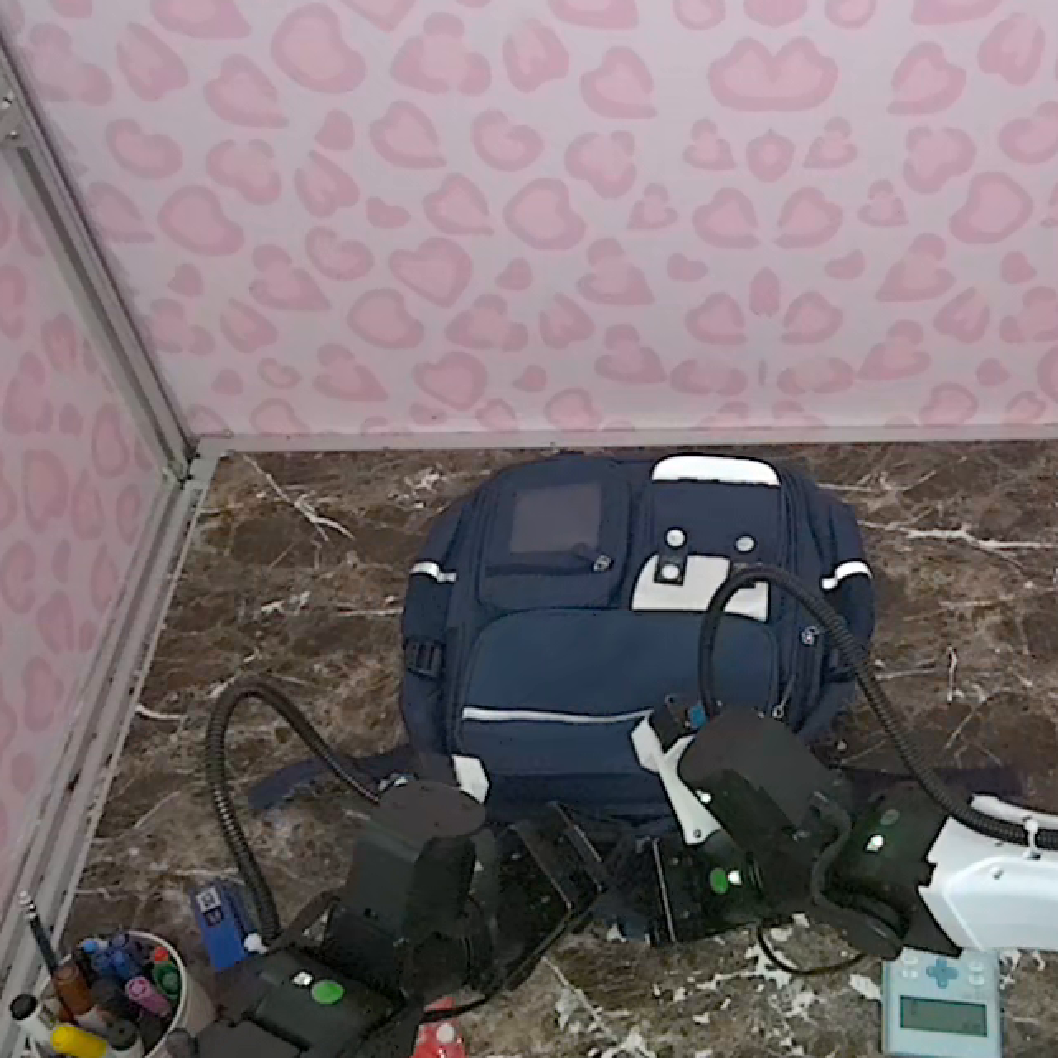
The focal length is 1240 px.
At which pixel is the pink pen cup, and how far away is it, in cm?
(94, 992), 74.4 cm
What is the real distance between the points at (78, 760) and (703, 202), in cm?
72.0
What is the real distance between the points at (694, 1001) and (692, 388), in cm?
59.1
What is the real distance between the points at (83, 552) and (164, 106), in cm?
40.1
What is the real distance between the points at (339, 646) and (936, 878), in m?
0.647
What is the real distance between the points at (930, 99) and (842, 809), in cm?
61.0
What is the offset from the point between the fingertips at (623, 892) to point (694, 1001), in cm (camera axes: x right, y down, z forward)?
4.8, 8.9, 4.0
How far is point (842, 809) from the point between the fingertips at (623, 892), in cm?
22.7
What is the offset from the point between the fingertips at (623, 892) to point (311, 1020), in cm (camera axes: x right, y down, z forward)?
-13.4, -0.8, -24.6
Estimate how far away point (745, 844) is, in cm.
68.8
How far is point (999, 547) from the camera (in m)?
1.150
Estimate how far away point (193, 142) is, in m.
1.023
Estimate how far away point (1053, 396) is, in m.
1.248
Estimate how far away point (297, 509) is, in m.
1.181
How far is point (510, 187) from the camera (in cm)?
106.0
